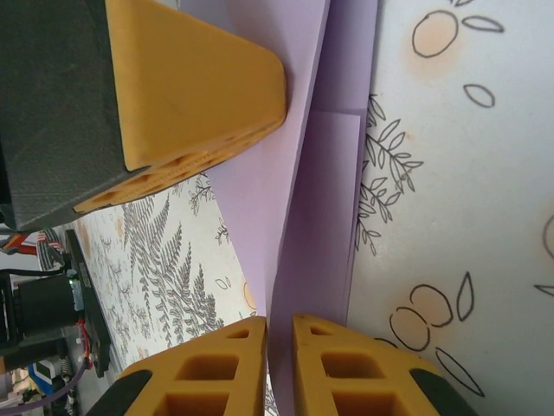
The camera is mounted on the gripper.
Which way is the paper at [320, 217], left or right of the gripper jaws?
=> Right.
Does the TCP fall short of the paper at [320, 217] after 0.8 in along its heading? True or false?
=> False.
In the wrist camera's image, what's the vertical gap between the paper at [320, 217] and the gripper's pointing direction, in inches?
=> 1.2 in up.
